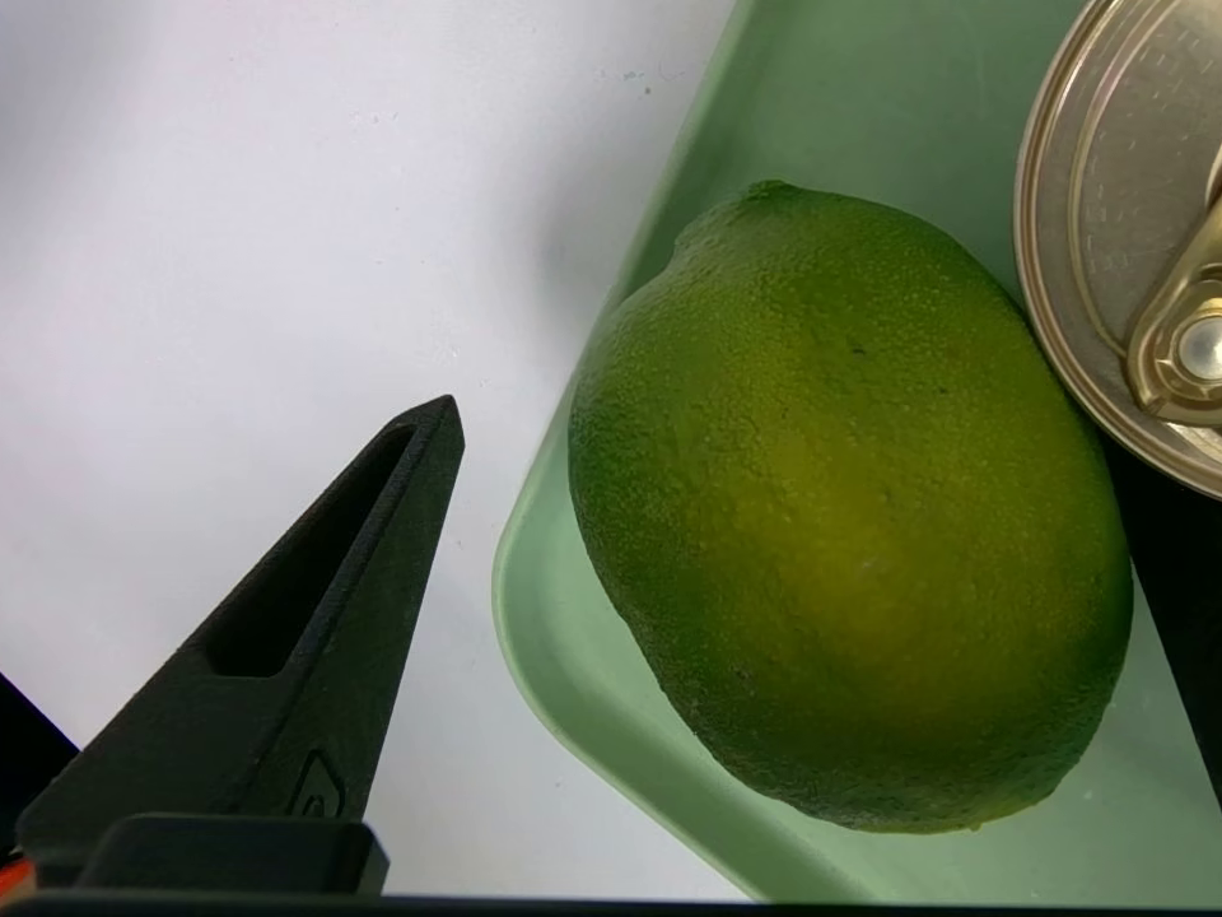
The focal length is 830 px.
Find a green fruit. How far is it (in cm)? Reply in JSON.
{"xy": [850, 513], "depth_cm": 7.5}
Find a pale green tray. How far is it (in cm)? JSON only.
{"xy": [867, 93], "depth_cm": 12.5}
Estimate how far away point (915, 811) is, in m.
0.084
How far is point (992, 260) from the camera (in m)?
0.125
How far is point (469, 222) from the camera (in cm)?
16.3
